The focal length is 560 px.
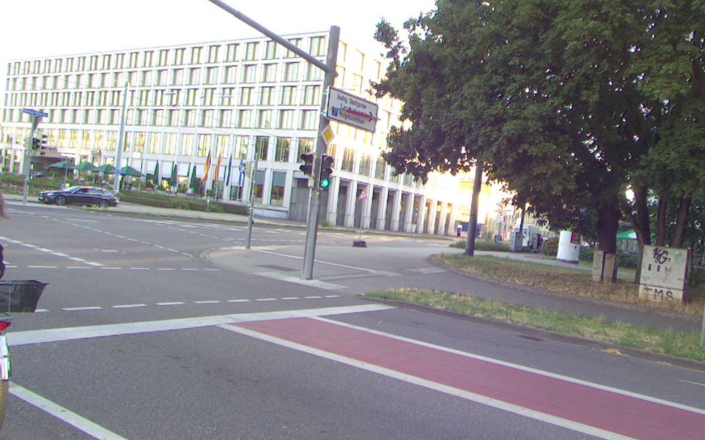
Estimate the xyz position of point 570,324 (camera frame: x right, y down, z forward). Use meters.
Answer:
(4.38, 2.01, 10.87)

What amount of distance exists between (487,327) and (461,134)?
7.01 meters

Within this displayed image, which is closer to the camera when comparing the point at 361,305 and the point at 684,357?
the point at 684,357

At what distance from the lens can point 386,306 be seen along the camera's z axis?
11904mm

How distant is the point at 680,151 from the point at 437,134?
7.42 meters

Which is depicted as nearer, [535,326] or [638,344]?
[638,344]

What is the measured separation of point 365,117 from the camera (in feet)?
49.9

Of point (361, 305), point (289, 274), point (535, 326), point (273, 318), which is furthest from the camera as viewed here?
point (289, 274)

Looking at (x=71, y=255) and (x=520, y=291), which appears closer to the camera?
(x=71, y=255)

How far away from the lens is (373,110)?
51.1 ft

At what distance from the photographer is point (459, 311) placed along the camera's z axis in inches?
448

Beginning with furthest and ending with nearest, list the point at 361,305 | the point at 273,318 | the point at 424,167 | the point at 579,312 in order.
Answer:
the point at 424,167 → the point at 579,312 → the point at 361,305 → the point at 273,318

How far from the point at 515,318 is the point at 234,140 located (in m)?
71.2

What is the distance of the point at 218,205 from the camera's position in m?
67.1

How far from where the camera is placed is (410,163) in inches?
747

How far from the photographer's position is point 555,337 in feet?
32.6

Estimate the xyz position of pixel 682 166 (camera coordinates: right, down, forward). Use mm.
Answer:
(7219, -1134, 11708)

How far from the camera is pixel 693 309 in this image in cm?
1420

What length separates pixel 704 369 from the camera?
27.7 feet

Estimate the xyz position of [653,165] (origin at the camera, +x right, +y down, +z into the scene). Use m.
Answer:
(6.86, -1.21, 12.26)

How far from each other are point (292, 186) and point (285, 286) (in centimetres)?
5879

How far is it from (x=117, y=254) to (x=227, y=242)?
8294 mm

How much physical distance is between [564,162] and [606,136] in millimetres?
1367
